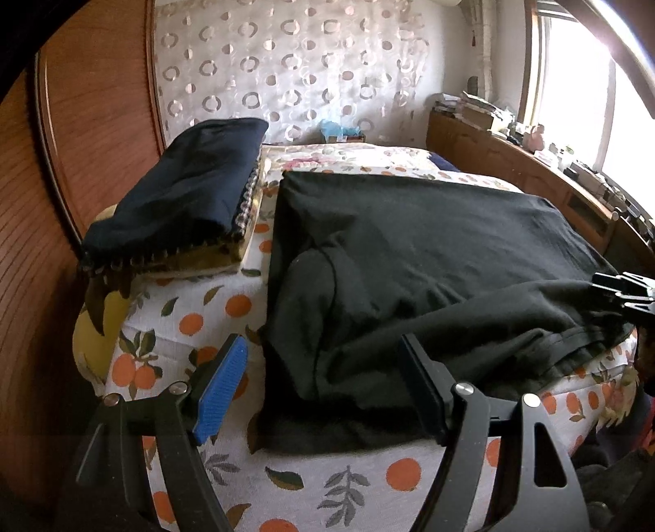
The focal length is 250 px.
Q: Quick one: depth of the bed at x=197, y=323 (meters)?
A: about 0.162 m
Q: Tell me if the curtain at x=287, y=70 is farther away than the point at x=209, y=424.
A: yep
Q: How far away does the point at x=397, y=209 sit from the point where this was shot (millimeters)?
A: about 272 mm
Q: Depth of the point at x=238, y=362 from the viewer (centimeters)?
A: about 9.2 cm
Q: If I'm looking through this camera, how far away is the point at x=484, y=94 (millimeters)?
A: about 1350 mm
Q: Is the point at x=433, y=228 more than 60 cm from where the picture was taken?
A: nope
